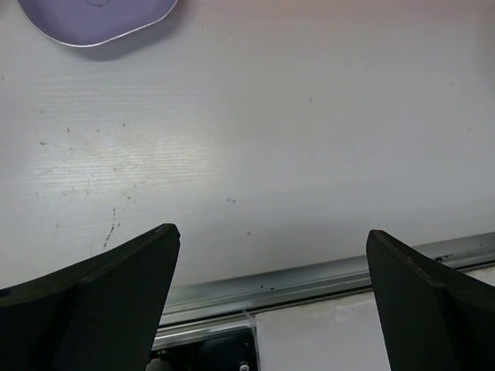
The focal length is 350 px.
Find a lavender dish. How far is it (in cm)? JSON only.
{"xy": [82, 12], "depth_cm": 33.7}
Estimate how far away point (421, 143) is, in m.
0.42
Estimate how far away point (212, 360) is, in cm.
36.9
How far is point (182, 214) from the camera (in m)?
0.36
